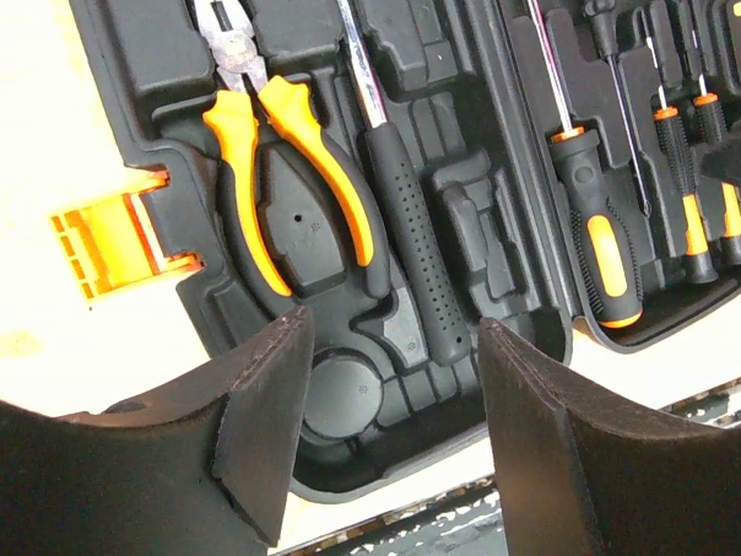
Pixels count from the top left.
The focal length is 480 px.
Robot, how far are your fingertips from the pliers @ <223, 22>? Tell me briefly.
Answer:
About 12 cm straight-line.
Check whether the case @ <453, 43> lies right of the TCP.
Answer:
Yep.
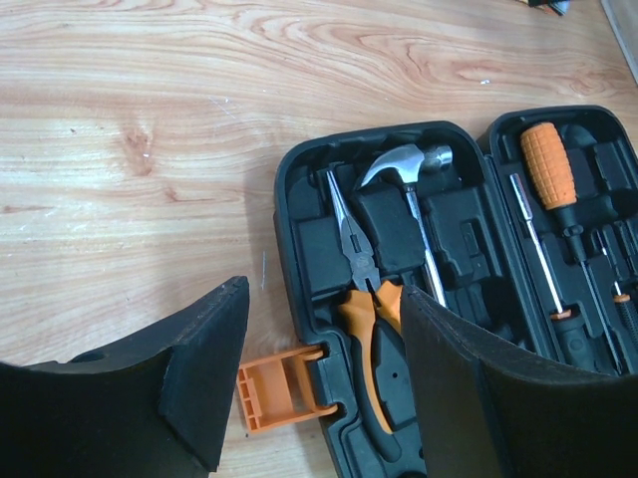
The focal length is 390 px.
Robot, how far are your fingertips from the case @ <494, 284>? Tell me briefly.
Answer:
About 15 cm straight-line.
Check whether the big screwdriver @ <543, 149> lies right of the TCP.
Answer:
Yep.
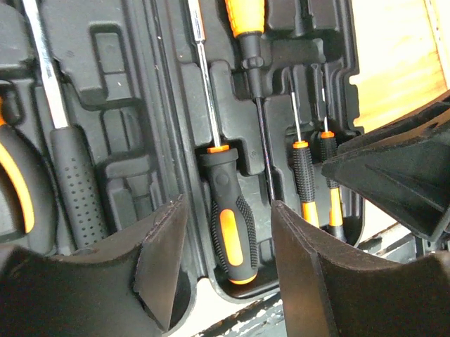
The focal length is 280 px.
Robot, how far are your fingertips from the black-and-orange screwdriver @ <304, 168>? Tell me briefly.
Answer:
About 9 cm straight-line.
